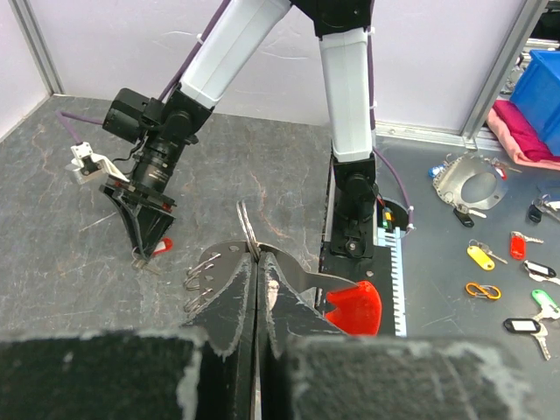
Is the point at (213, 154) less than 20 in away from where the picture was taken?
No
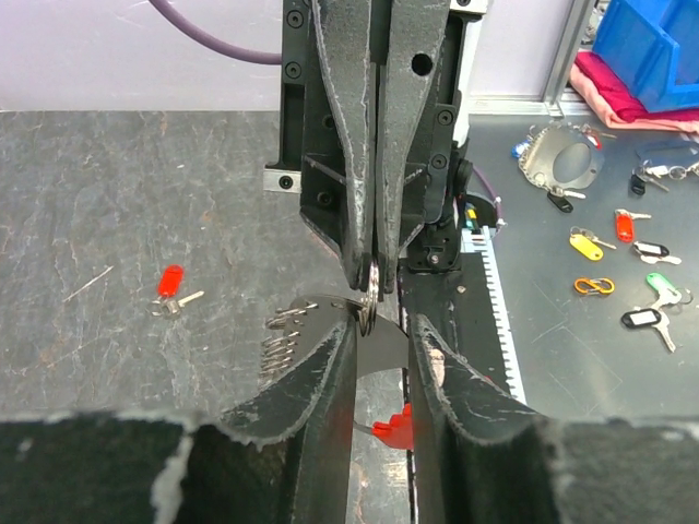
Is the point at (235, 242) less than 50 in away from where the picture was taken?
Yes
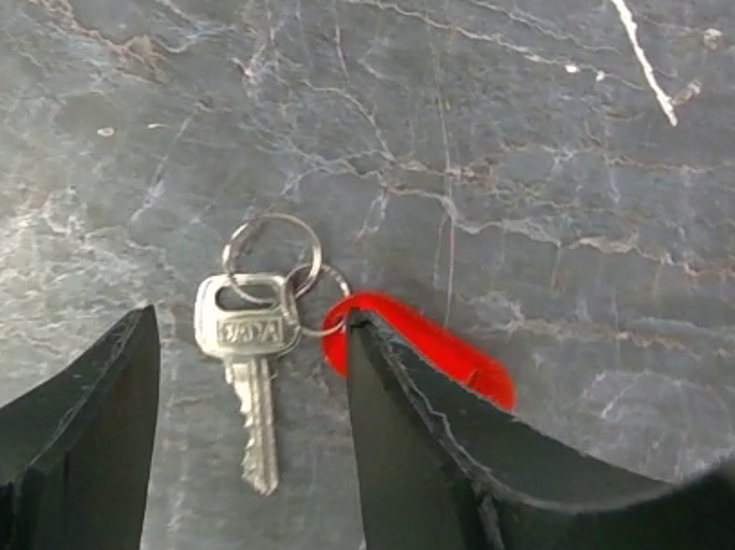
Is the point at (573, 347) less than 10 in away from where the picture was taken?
Yes
